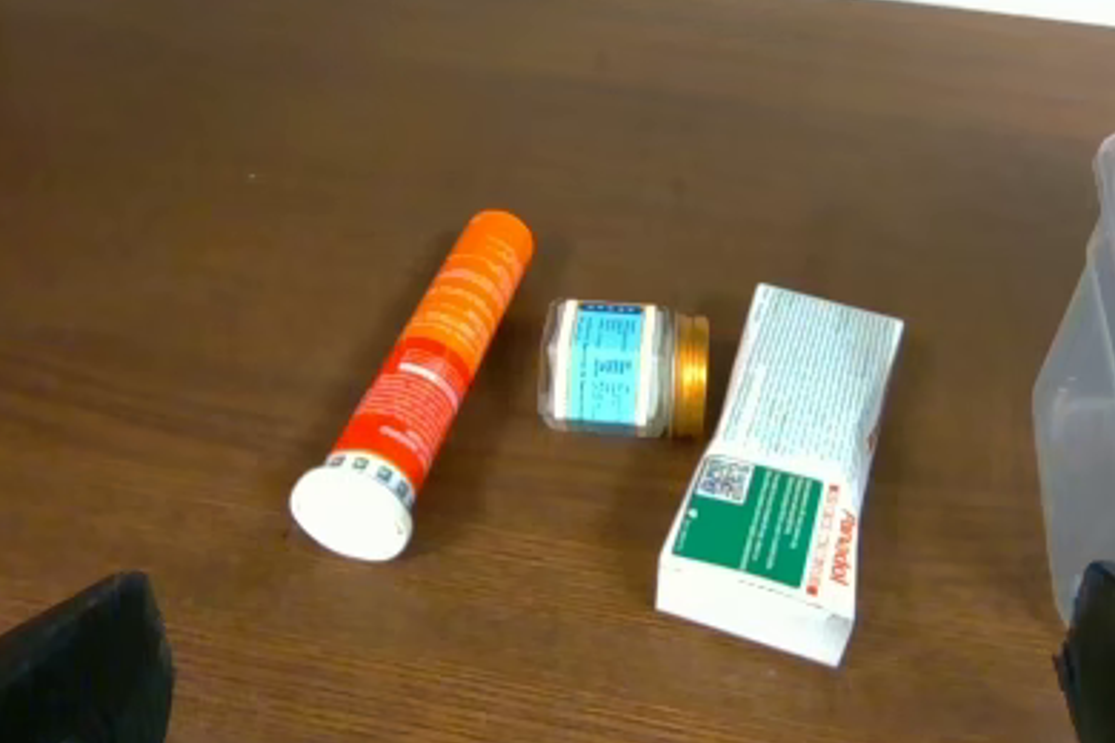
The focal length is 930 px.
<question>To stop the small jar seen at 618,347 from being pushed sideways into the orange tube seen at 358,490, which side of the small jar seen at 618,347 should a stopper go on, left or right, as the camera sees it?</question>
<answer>left</answer>
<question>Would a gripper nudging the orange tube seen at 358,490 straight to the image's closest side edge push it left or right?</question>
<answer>left</answer>
